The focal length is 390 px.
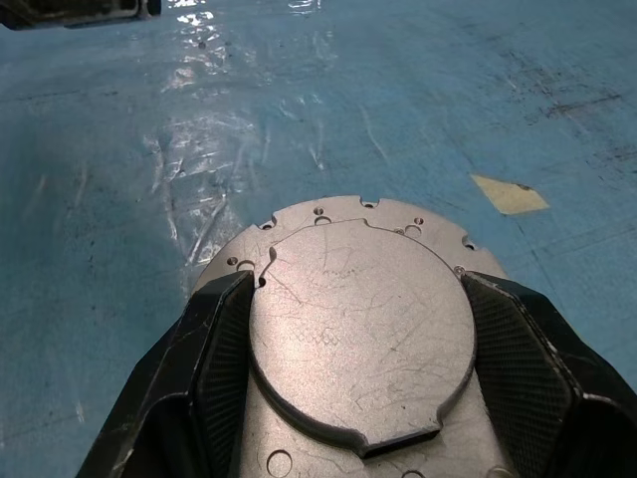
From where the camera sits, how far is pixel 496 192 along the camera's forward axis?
0.186 meters

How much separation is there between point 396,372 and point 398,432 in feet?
0.039

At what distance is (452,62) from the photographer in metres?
0.261

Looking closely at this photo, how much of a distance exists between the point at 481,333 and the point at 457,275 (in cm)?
1.9

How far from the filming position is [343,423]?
0.077 metres

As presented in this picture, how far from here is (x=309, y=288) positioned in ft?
0.324

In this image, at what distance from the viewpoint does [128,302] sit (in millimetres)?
150

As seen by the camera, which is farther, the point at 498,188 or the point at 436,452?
the point at 498,188

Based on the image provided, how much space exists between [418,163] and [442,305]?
4.71 inches

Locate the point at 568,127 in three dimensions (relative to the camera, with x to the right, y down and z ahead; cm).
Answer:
(14.2, -6.3, 21.9)

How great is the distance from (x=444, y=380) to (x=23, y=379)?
13.6 cm

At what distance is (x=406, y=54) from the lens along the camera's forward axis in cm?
26.8

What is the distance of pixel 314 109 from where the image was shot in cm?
22.7

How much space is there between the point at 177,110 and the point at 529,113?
0.203m

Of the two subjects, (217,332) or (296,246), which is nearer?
(217,332)

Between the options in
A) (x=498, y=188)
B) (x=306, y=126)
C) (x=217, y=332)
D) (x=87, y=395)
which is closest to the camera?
(x=217, y=332)

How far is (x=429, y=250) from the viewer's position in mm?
105

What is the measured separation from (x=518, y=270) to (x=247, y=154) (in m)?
0.137

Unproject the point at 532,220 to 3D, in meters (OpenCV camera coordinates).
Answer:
(0.097, -0.009, 0.175)

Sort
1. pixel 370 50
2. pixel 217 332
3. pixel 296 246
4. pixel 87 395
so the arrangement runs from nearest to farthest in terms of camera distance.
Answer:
1. pixel 217 332
2. pixel 296 246
3. pixel 87 395
4. pixel 370 50

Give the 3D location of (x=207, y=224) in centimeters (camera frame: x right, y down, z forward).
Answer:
(-4.7, -0.7, 17.3)

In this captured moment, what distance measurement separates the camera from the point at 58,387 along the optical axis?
0.130 meters

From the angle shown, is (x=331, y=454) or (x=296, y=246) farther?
(x=296, y=246)
